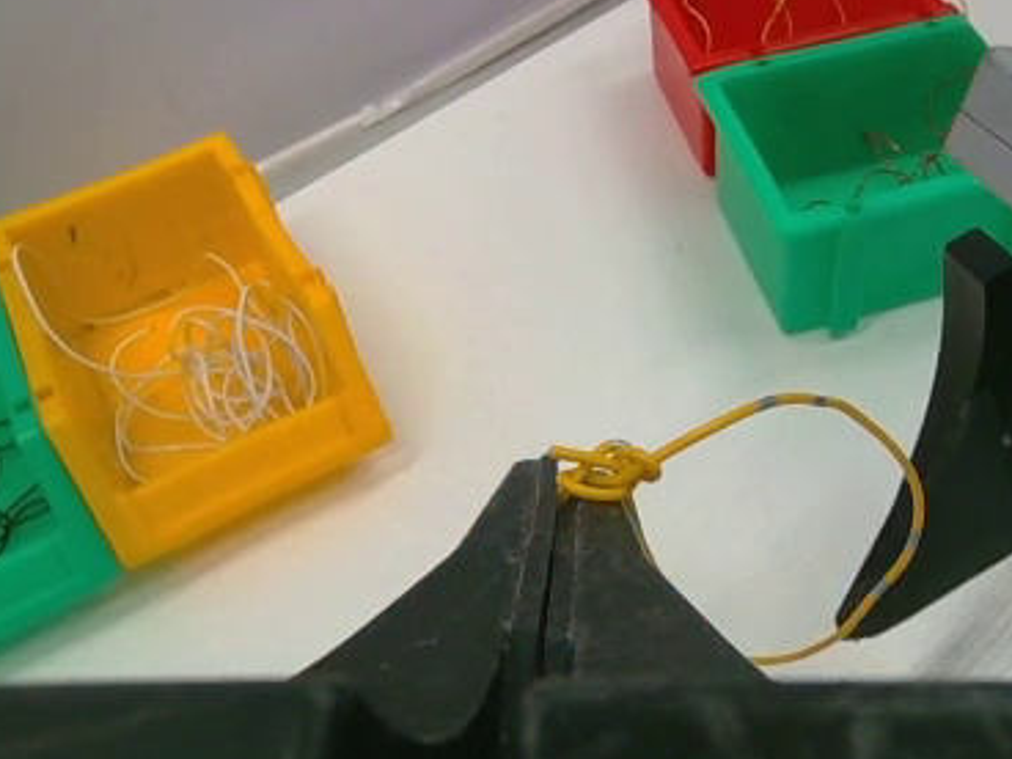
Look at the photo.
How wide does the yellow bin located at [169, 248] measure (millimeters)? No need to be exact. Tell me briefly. The yellow bin located at [169, 248] has a width of 122mm.
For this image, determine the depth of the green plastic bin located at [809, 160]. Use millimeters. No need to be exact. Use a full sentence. As far as I can tell, the green plastic bin located at [809, 160] is 566mm from the camera.
